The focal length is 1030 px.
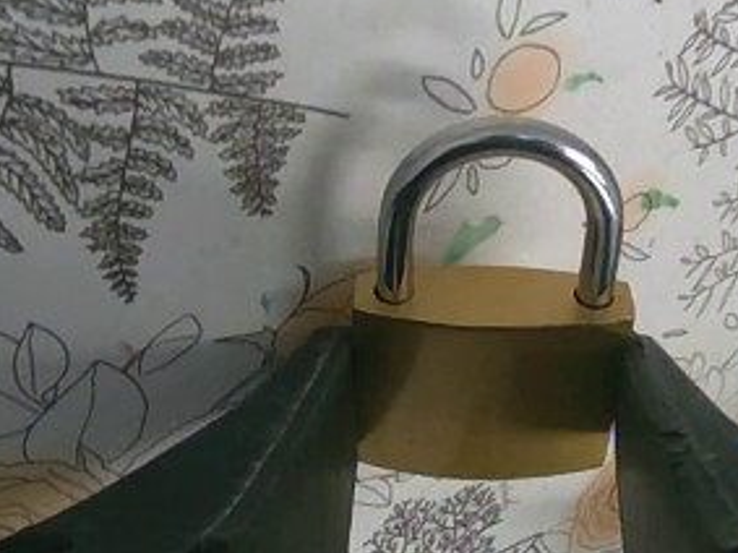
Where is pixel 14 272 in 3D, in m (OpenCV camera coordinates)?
(-0.039, -0.001, 0.119)

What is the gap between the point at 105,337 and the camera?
0.13m

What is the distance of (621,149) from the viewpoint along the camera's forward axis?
0.16 m

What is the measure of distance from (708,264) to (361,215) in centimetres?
8.8

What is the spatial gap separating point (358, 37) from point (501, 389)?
51mm

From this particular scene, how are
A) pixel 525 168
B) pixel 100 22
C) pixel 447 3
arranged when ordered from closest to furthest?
pixel 100 22, pixel 447 3, pixel 525 168

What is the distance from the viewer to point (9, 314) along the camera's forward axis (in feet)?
0.40

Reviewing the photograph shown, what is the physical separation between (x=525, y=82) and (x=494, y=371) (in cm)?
4.1

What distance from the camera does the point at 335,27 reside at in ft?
0.40

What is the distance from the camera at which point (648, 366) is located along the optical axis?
124 mm

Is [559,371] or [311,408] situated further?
[559,371]

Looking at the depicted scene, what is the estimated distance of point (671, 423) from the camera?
103 millimetres

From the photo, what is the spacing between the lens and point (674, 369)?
0.12 metres

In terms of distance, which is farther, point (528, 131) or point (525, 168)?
point (525, 168)

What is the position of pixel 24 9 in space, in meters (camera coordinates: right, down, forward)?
(-0.033, -0.026, 0.102)

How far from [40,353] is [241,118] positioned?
0.120 ft

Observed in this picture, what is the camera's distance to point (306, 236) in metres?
0.14
